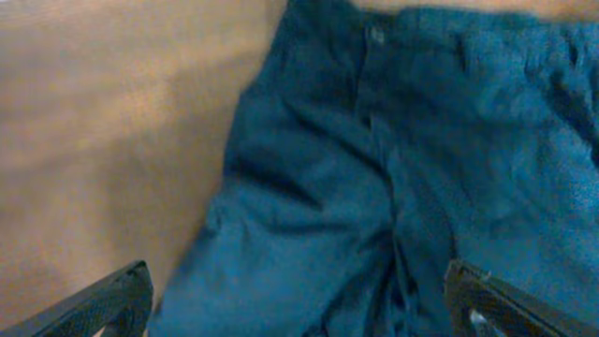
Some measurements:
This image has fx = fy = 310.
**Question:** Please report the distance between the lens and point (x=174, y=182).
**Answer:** 0.259m

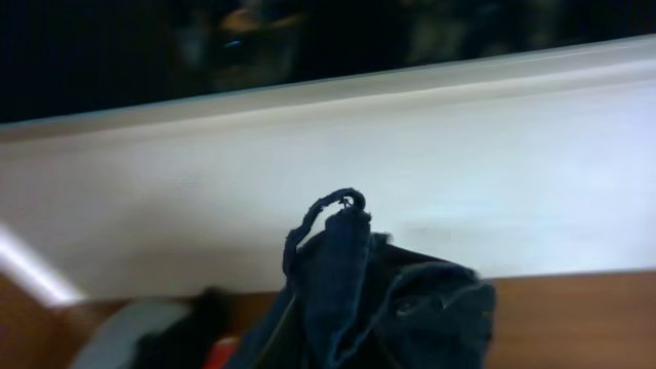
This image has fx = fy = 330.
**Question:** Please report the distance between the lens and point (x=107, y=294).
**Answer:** 0.680m

